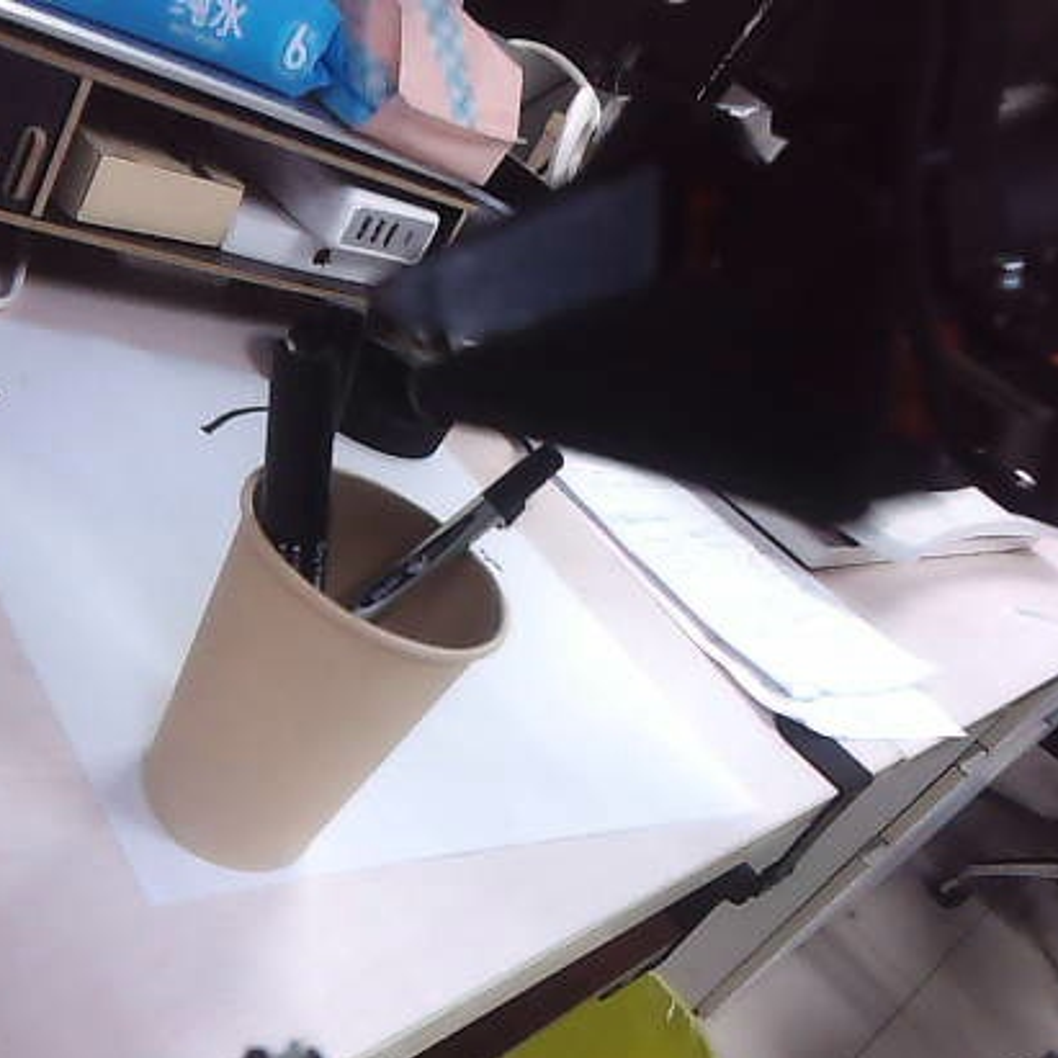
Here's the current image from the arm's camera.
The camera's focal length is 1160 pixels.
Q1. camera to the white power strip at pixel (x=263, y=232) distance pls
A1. 58.5 centimetres

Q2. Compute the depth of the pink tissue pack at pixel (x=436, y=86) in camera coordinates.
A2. 56.8 centimetres

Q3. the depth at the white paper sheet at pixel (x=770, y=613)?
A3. 69.9 centimetres

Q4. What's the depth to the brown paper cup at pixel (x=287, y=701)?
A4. 28.2 centimetres

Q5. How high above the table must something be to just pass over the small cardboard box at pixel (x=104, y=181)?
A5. 7.4 centimetres

